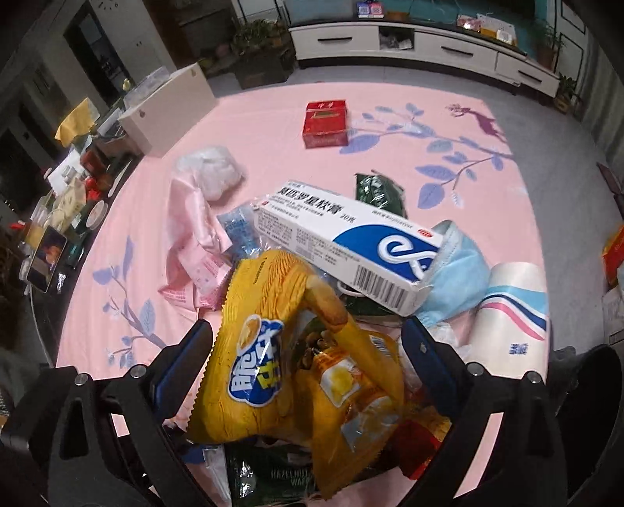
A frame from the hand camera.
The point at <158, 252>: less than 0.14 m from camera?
No
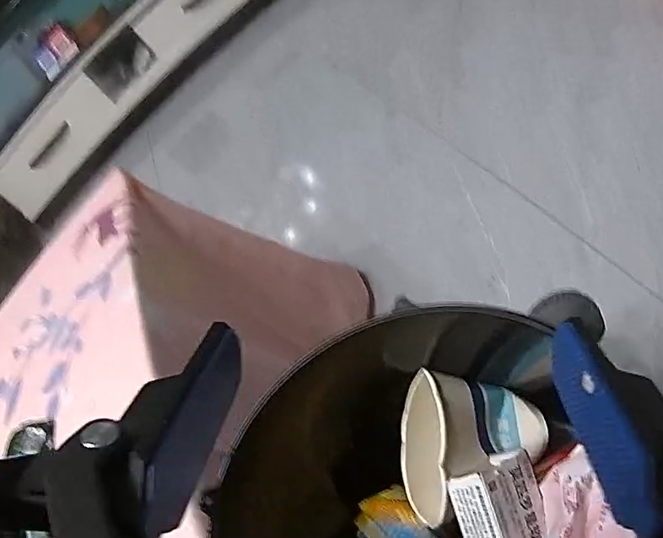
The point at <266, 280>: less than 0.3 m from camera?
No
